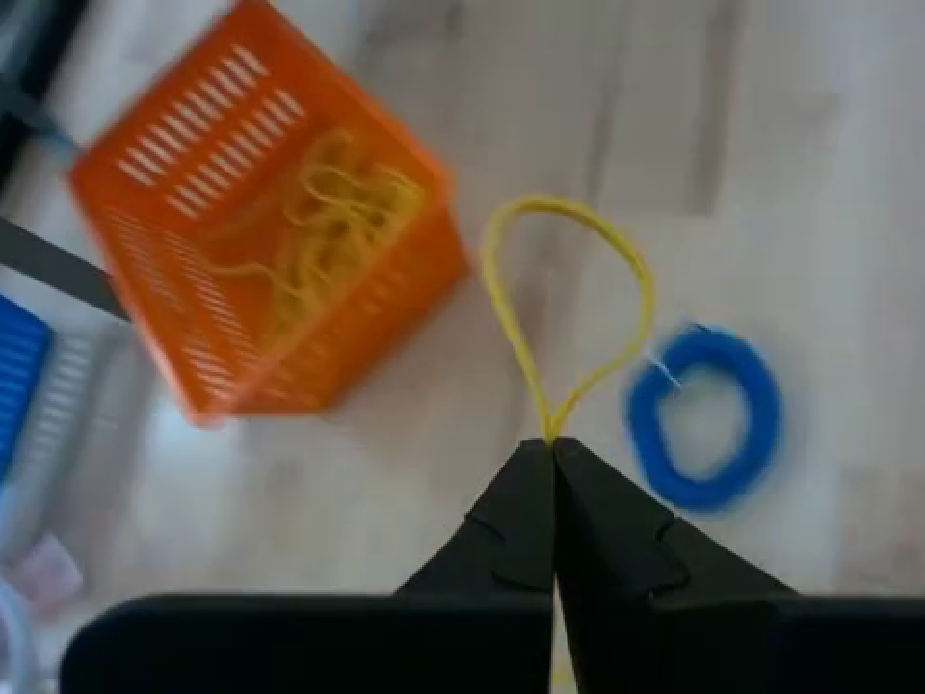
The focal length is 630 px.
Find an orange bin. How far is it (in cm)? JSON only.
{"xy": [268, 245], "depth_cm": 28.0}
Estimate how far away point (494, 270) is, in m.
0.24
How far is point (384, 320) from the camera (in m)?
0.22
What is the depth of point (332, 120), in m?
0.28
